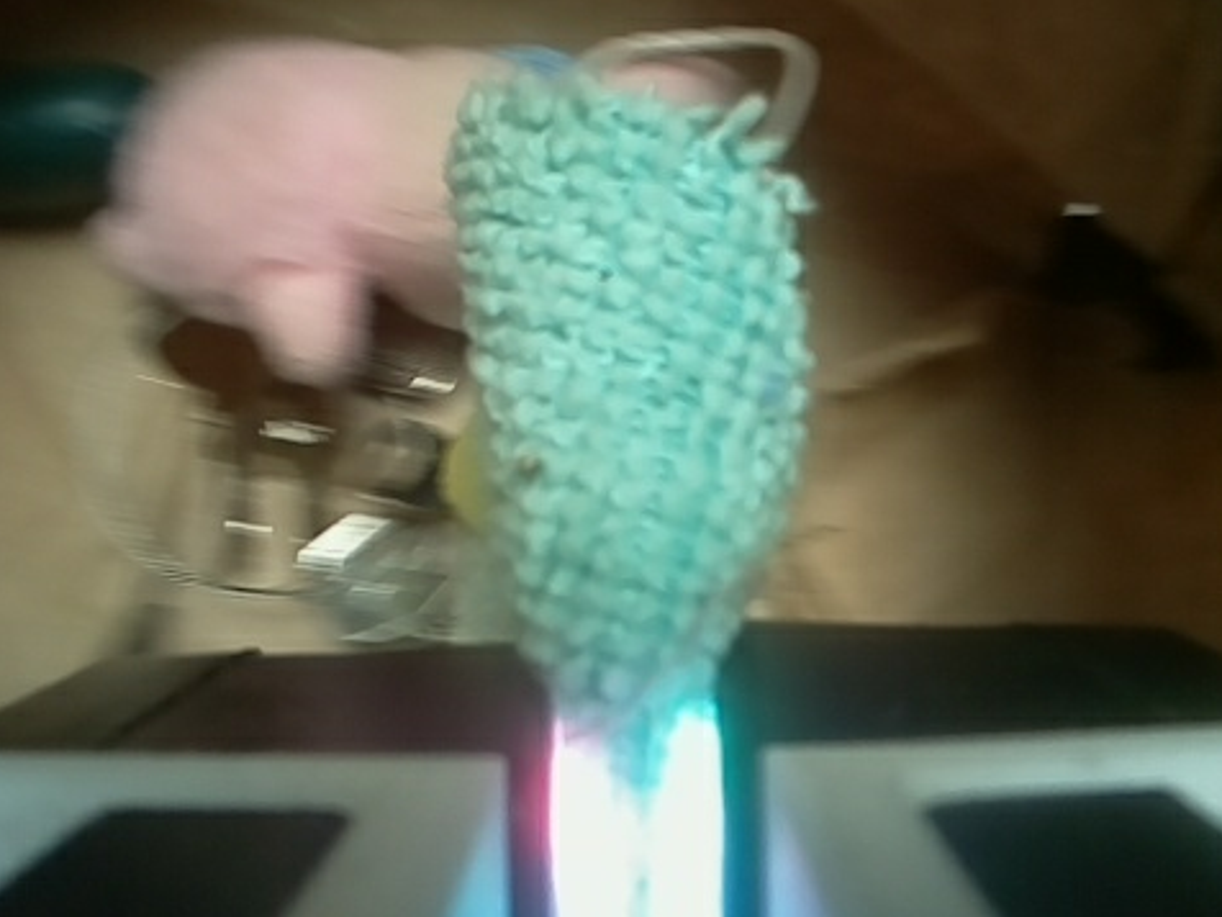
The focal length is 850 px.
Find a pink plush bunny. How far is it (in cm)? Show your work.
Pixel: (278, 183)
Edge pixels: (263, 349), (325, 42)
Size in pixels = √((325 − 263)² + (349 − 42)²) = 313 px
Physical size ≈ 4.2 cm
Distance = focal length × physical size ÷ size in pixels = 850 × 4.2 ÷ 313 = 11.4 cm
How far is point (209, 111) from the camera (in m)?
0.109
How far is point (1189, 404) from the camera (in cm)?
13.7
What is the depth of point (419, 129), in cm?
10.8
